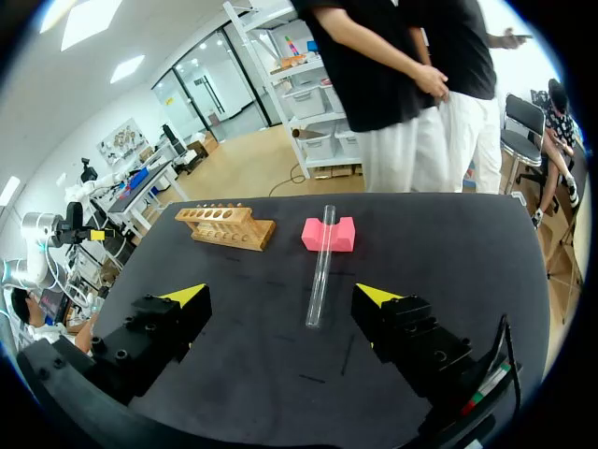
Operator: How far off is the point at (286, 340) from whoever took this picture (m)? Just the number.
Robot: 0.241
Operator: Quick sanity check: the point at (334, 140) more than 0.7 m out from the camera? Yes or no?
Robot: yes
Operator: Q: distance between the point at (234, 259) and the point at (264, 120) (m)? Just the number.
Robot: 3.586
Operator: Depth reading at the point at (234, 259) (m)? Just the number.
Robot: 0.390
